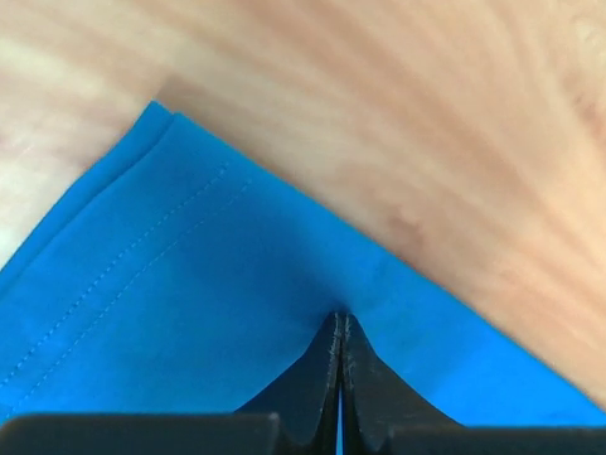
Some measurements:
<question>If you stretched a string from the spot at pixel <518, 262> straight to the spot at pixel <408, 43>, how long would it be in inches? Number only.</question>
<answer>3.3</answer>
<question>If you stretched a string from the spot at pixel <440, 320> straight to the spot at pixel <150, 217>, how long would it be in inches? Number only.</question>
<answer>3.8</answer>
<question>If you stretched a string from the spot at pixel <515, 364> straight to the spot at pixel <596, 265>, how long would it be in inches? Number only.</question>
<answer>1.9</answer>
<question>Where along the depth axis is the spot at pixel <408, 43>, counting from the camera in inches? Number only.</question>
<answer>5.3</answer>
<question>What's the camera depth reading for the spot at pixel <69, 378> in inches? Number only.</question>
<answer>5.2</answer>
<question>depth from camera for the spot at pixel <440, 320>
Measure in inches. Number only.</question>
<answer>6.3</answer>
<question>Estimate the distance between the camera and the spot at pixel <150, 217>. Measure in inches. Number only.</question>
<answer>5.0</answer>
<question>Tell me how far into the scene the spot at pixel <518, 262> sits, measured from the camera. Measure in inches. Number only.</question>
<answer>6.5</answer>
